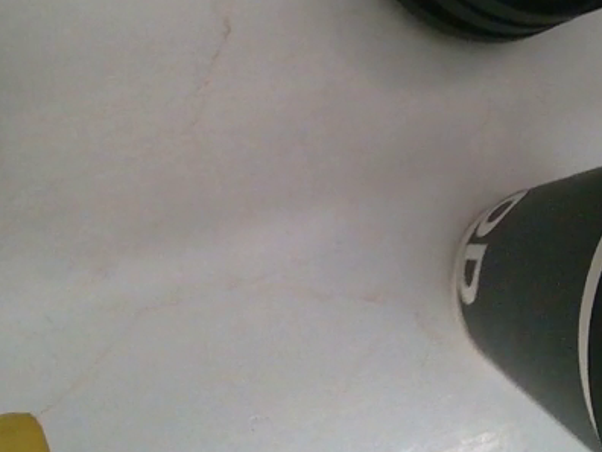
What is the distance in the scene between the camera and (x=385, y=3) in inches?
7.82

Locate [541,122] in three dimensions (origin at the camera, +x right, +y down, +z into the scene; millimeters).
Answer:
(87, -37, 210)

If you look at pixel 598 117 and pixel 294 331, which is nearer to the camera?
pixel 294 331

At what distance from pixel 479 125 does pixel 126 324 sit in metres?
0.133

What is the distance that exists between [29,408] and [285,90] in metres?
0.121

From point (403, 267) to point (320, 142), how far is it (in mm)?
50

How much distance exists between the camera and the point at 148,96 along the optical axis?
0.601ft

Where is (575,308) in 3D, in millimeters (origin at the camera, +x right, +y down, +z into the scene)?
(55, 16, 116)

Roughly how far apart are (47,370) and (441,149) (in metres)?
0.141

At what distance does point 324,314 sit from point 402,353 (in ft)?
0.099

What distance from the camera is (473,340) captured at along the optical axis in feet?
0.650

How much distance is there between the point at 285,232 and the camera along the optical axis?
19.1 centimetres

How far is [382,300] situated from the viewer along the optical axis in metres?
0.197

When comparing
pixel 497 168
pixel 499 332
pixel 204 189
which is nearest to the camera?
pixel 499 332

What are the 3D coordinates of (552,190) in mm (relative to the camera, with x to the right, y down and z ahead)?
(70, -10, 162)

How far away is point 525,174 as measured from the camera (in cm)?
20.9

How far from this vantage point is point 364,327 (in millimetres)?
196

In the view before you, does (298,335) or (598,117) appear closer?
(298,335)

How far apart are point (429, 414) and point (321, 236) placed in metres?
0.071

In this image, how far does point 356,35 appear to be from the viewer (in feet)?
0.645

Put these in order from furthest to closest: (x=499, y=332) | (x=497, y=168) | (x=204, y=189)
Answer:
(x=497, y=168) → (x=204, y=189) → (x=499, y=332)

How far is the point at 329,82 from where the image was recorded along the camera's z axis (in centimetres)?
19.5

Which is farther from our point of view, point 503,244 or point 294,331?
point 294,331
